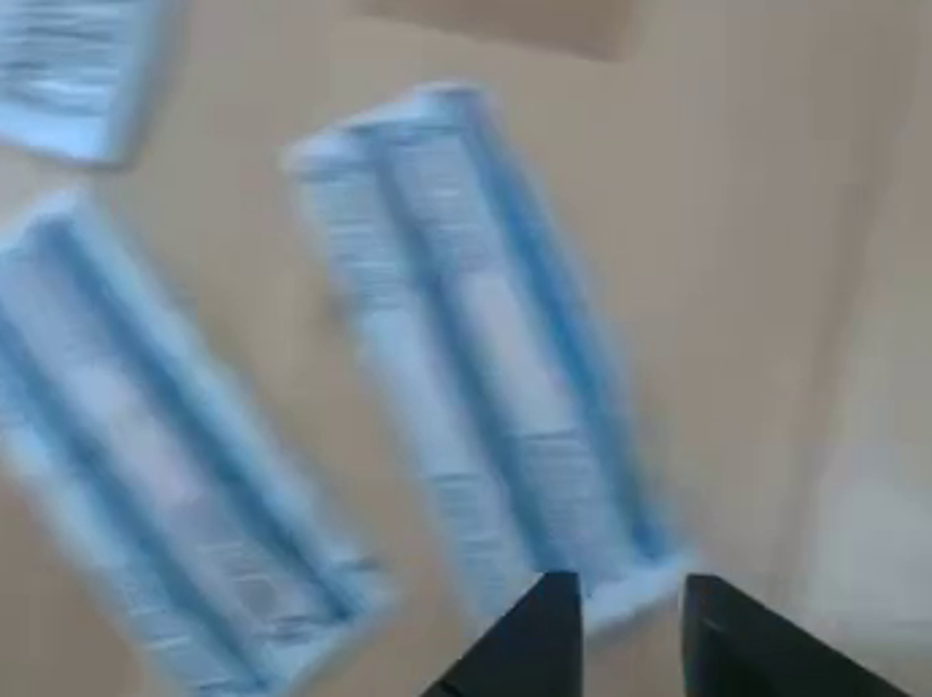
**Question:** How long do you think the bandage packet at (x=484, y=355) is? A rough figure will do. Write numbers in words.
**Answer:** Four inches.

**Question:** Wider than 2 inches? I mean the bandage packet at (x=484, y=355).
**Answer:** No.

